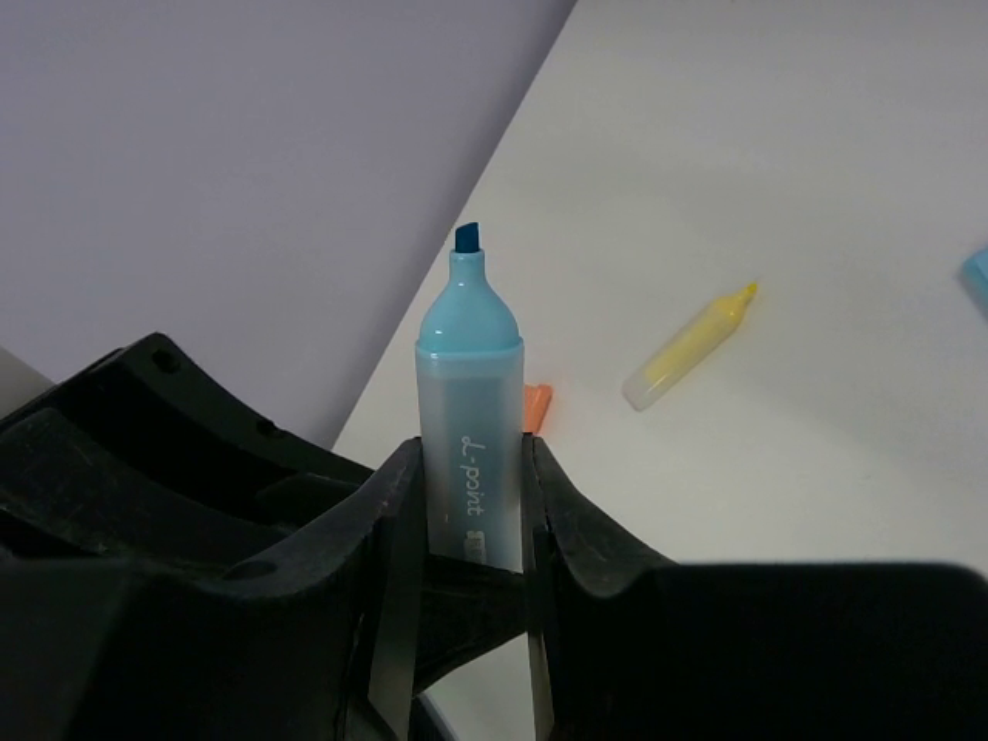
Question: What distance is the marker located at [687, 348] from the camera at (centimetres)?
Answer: ~37 cm

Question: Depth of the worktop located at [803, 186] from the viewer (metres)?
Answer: ~0.37 m

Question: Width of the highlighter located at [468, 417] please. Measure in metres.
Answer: ~0.02 m

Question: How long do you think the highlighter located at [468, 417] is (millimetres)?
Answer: ~78 mm

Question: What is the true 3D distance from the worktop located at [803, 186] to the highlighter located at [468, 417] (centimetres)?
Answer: ~33 cm

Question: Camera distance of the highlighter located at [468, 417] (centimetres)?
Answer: ~13 cm

